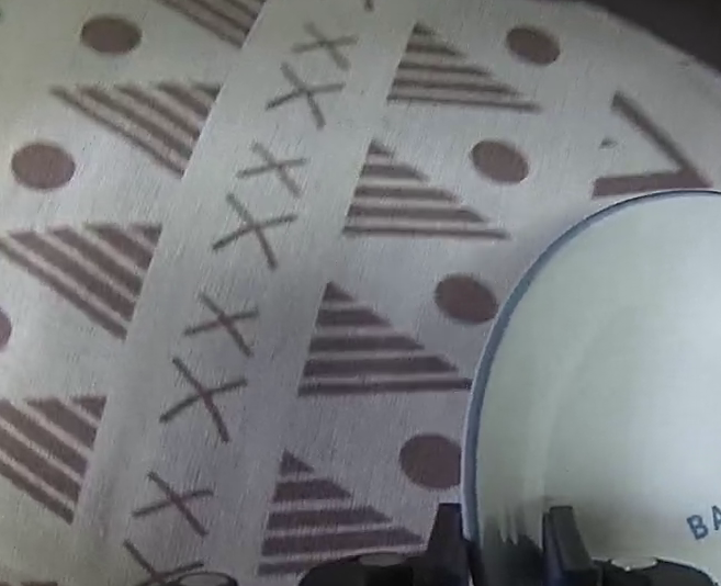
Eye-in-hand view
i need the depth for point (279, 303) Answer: 20.4 cm
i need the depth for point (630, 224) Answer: 18.2 cm
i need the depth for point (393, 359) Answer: 20.6 cm
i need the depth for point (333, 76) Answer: 22.9 cm
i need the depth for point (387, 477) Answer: 19.6 cm
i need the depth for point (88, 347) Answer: 18.8 cm
